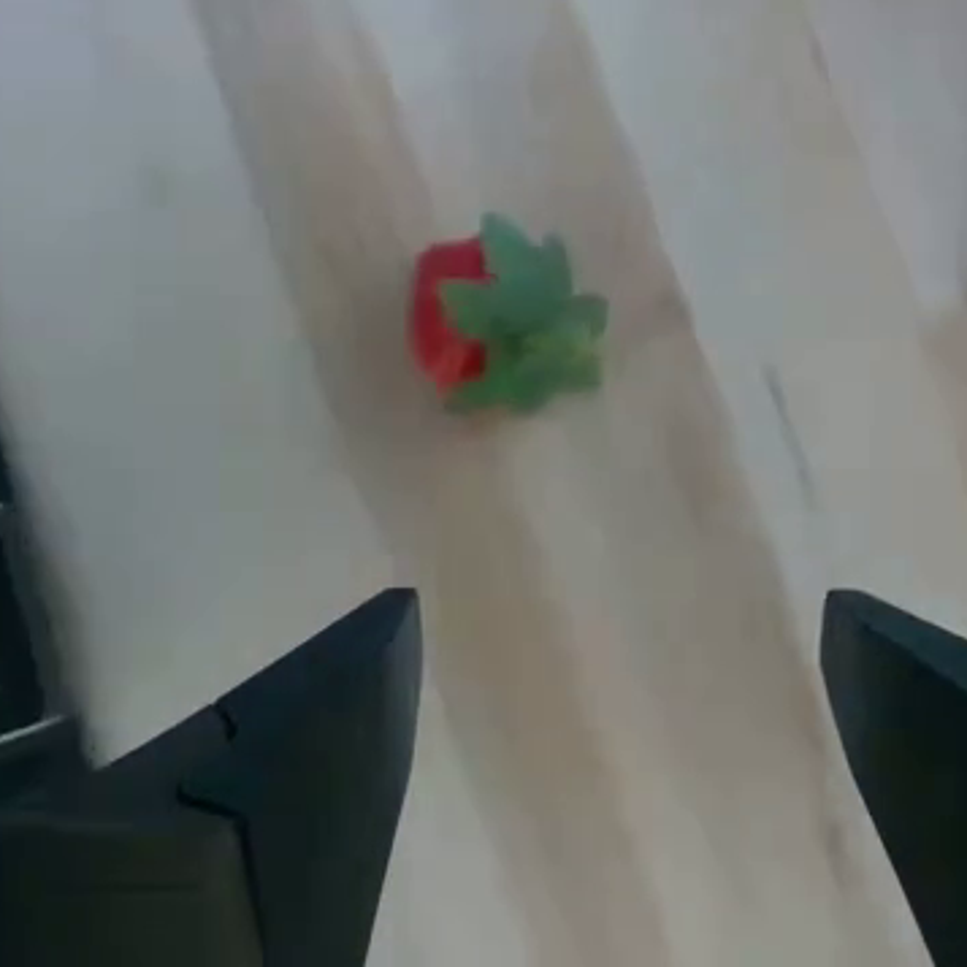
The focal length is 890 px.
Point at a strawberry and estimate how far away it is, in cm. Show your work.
Location: (507, 329)
Endpoints: (413, 312), (605, 312)
Span in pixels = 605 - 413 = 192 px
True span ≈ 3.5 cm
Distance = focal length * true span / span in pixels = 890 * 3.5 / 192 = 16.2 cm
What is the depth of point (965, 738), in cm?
7.8
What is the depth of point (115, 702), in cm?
17.0
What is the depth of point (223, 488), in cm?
17.4
